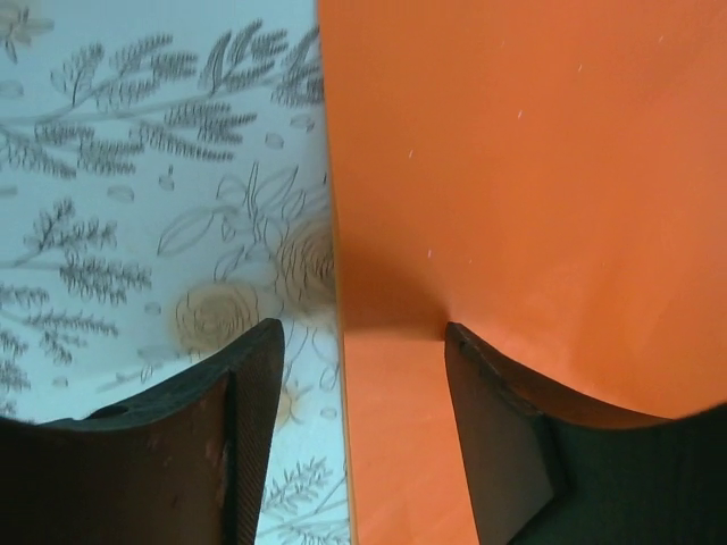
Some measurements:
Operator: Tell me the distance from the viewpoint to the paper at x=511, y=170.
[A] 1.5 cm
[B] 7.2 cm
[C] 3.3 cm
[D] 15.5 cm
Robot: D
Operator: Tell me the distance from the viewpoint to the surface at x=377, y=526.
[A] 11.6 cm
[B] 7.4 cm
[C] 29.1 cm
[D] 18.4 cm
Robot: D
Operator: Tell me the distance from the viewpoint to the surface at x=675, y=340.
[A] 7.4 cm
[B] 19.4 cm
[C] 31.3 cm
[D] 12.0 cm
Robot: B
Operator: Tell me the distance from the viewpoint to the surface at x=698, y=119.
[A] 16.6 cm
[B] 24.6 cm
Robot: A
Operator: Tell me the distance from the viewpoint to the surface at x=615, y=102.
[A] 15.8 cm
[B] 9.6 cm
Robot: A
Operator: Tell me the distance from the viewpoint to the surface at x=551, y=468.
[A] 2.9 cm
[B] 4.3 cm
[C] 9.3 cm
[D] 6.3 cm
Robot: D
